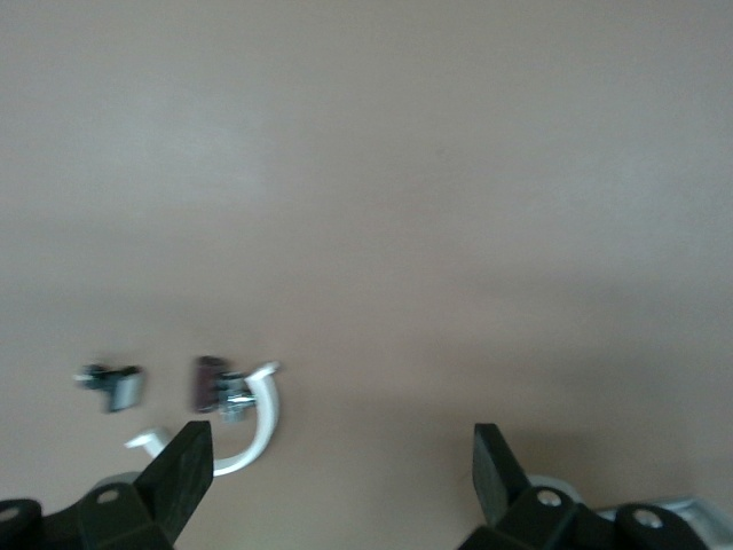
extra depth of the spot at 704,502 over the spot at 580,515: 41.6 centimeters
the spot at 335,236 camera range: 49.9 centimeters
direct distance the spot at 217,100–the spot at 580,515: 50.2 centimeters
Euclidean the spot at 704,502–the spot at 573,199: 39.0 centimeters
